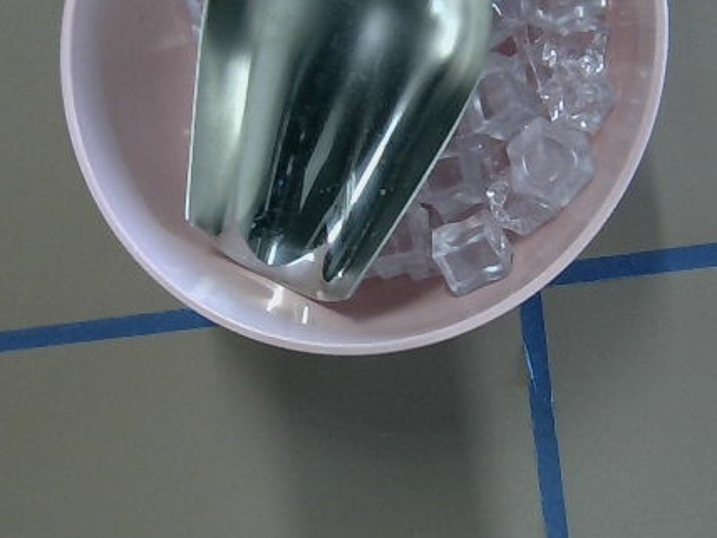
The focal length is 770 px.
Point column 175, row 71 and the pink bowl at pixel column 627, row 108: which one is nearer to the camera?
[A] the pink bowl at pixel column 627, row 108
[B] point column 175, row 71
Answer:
A
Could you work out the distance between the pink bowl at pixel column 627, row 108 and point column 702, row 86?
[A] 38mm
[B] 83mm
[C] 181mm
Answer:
B
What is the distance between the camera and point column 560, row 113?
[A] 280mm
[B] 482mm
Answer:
A
